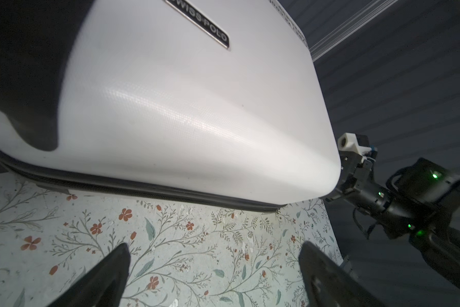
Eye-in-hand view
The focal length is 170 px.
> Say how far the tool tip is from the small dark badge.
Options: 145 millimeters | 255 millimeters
145 millimeters
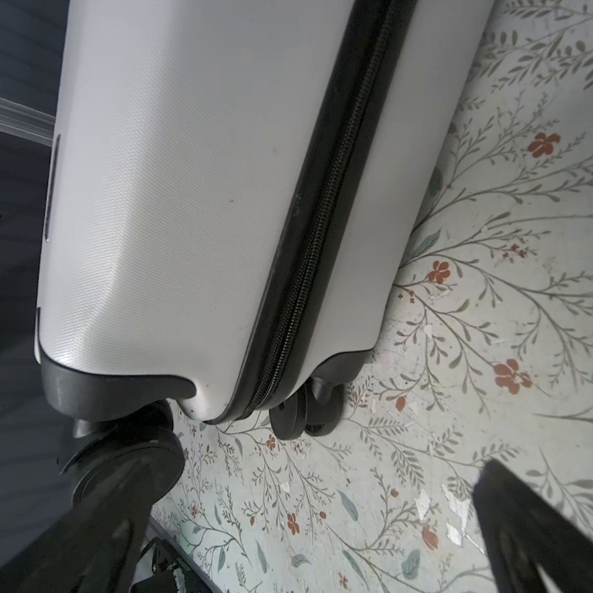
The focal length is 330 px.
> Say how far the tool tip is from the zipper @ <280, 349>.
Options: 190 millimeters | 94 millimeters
94 millimeters
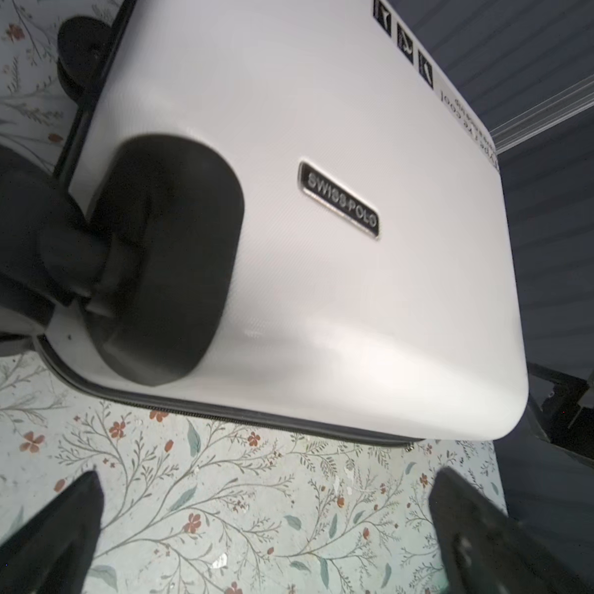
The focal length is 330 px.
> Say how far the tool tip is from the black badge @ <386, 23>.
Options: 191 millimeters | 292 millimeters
292 millimeters
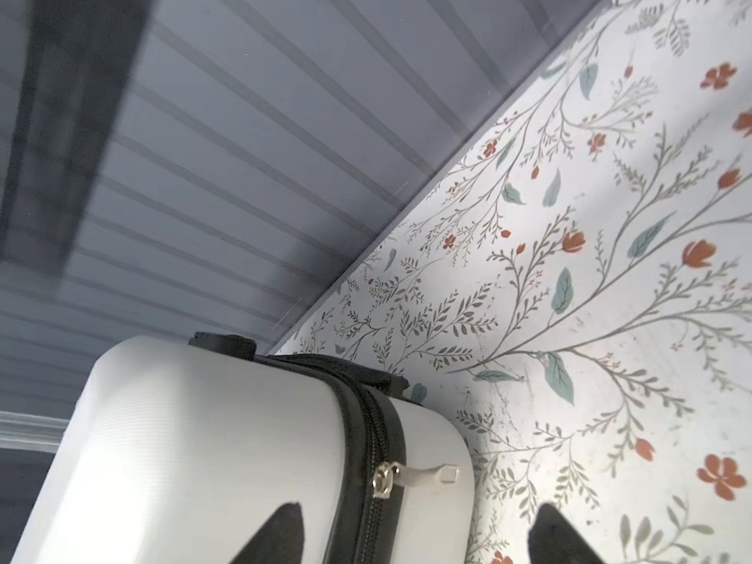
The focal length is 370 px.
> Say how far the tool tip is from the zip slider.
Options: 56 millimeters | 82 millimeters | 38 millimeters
82 millimeters
